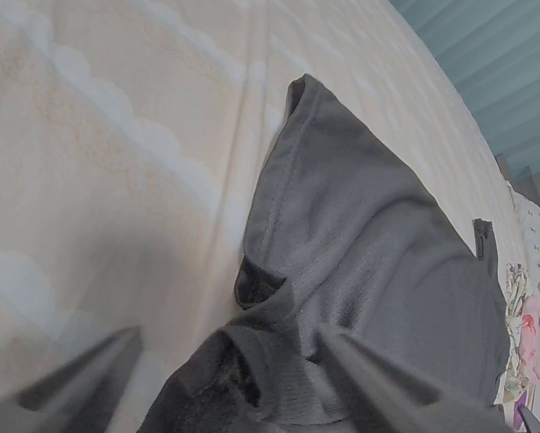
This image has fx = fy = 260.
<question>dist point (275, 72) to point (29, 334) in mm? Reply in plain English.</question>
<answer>Going straight from point (275, 72) to point (29, 334) covers 196mm.</answer>
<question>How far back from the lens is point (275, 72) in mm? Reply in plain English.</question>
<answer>The camera depth at point (275, 72) is 169mm.</answer>
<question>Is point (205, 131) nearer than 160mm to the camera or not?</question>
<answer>Yep</answer>
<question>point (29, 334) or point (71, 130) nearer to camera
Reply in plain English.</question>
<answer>Of point (29, 334) and point (71, 130), the shallower in depth is point (29, 334).</answer>
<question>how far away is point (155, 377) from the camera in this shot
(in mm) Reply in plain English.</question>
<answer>Seen from the camera, point (155, 377) lies at a depth of 81mm.</answer>
